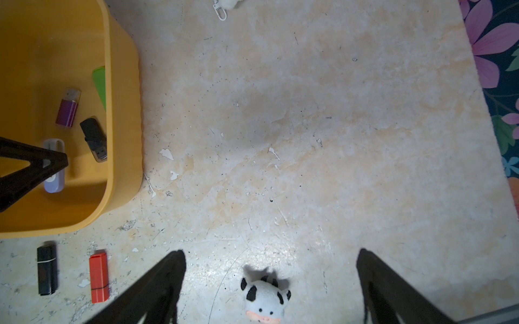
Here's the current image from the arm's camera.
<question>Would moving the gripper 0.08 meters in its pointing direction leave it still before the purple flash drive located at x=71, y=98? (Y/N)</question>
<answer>Y</answer>
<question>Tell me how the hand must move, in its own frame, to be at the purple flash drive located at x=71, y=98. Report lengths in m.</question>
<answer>Move the gripper 0.255 meters to the left, 0.048 meters up and 0.183 meters forward.</answer>
